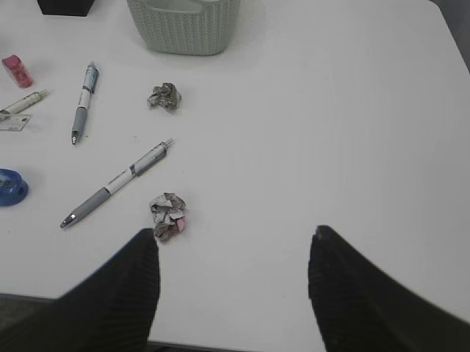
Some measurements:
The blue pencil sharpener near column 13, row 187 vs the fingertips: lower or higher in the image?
higher
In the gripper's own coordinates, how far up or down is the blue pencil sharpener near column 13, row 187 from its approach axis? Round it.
down 0.10 m
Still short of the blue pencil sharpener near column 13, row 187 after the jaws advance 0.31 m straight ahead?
nope
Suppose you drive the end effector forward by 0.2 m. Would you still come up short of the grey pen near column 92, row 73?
yep
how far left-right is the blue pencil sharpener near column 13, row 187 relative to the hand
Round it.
left 0.22 m
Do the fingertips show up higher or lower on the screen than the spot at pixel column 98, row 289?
higher
